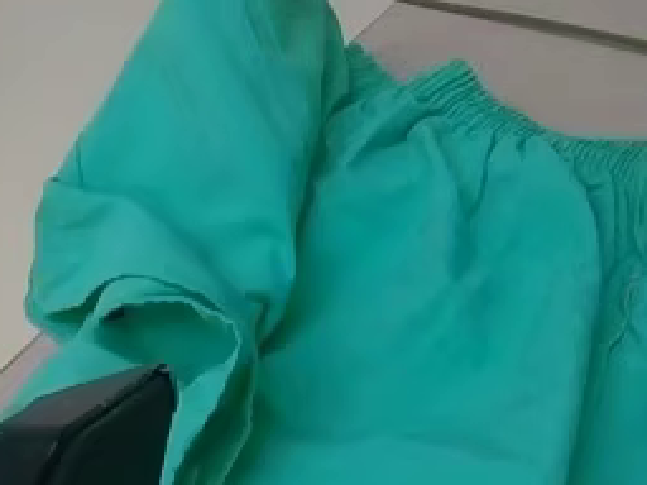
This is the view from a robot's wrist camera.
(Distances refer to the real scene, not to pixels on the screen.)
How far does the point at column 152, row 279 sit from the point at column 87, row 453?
Roughly 258 millimeters.
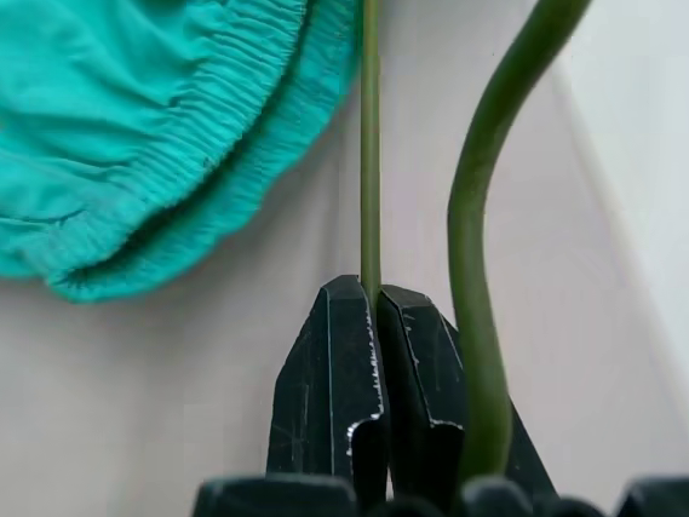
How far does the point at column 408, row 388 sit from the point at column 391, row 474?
Roughly 13 millimeters.
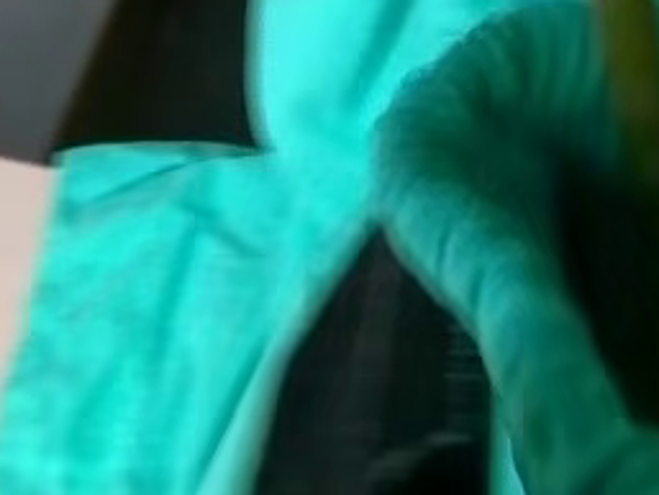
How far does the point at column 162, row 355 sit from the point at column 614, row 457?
Roughly 225 millimeters.
